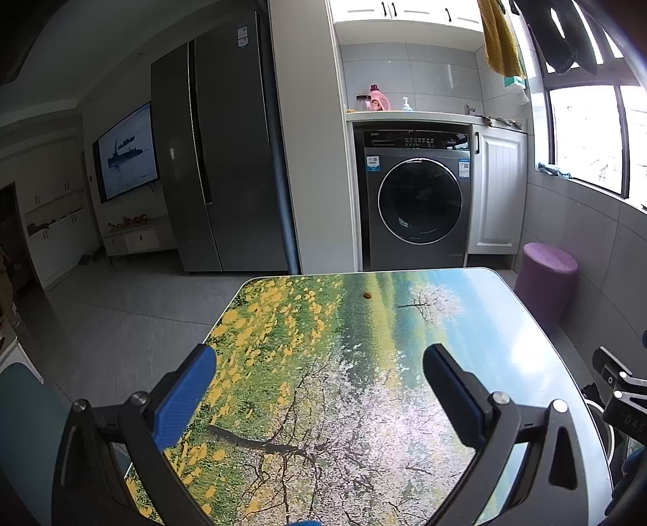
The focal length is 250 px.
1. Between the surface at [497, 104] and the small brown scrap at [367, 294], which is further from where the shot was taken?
The surface at [497, 104] is more distant.
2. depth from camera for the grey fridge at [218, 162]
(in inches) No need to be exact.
Somewhere near 51 inches.
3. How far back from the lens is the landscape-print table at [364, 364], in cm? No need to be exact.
Looks like 31 centimetres.
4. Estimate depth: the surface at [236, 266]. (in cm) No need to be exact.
The surface at [236, 266] sits about 161 centimetres away.
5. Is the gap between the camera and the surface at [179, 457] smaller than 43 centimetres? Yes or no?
yes
